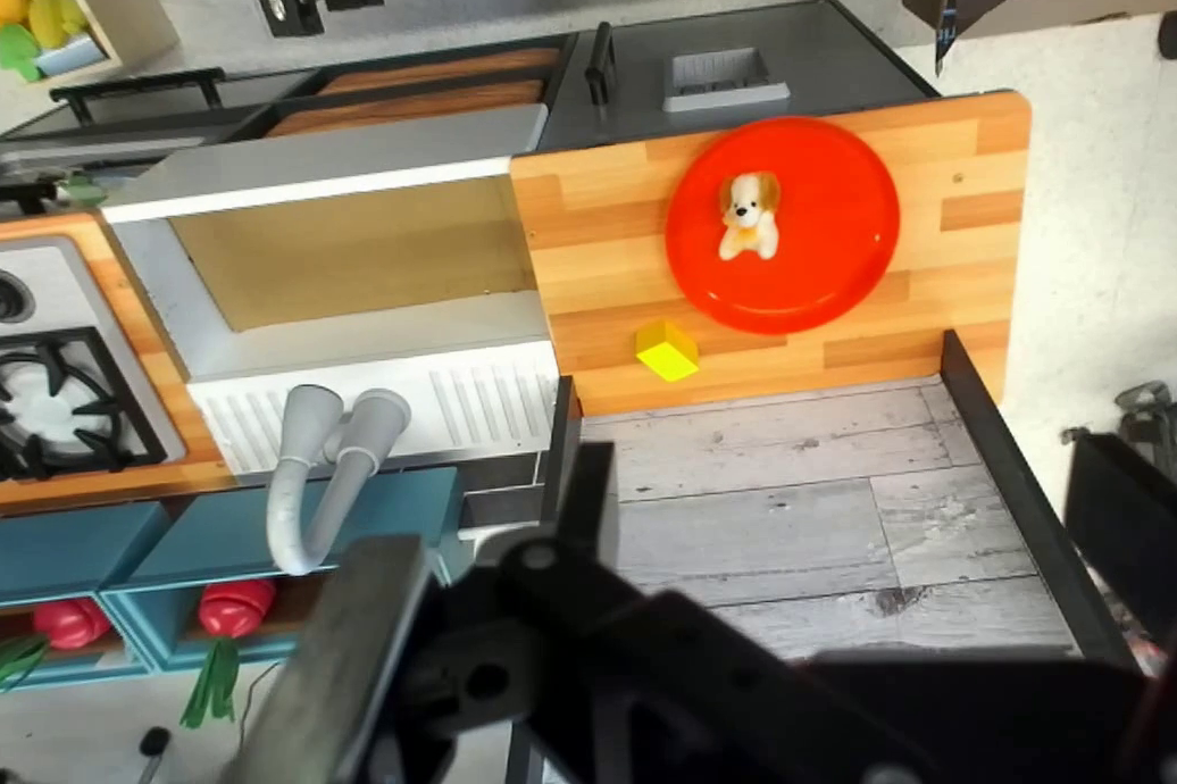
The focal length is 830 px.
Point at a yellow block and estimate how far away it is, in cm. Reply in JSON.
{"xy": [666, 351], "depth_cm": 69.8}
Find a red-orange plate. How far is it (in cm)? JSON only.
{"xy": [836, 217], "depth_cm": 63.7}
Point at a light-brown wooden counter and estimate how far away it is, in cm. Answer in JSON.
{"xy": [978, 198], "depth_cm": 63.3}
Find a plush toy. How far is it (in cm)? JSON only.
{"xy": [750, 217], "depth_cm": 58.7}
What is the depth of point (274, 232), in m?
0.758
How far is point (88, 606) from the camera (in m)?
0.687
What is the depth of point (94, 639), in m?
0.699
